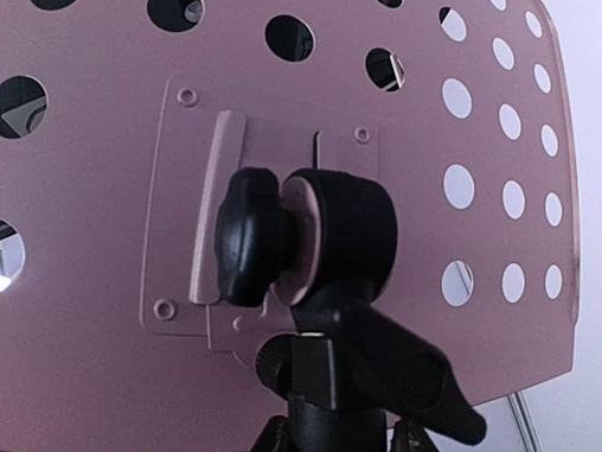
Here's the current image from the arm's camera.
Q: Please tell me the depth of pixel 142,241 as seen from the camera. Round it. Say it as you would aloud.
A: Four inches
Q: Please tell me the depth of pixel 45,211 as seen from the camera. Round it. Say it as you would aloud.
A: Four inches
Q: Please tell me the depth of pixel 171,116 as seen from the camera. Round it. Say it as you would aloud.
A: Four inches
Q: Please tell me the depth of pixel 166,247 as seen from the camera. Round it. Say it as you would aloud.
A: Four inches
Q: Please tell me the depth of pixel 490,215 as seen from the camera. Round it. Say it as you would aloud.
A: Seven inches
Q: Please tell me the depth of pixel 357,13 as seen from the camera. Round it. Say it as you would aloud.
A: Five inches
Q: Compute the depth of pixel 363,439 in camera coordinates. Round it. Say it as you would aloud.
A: Three inches
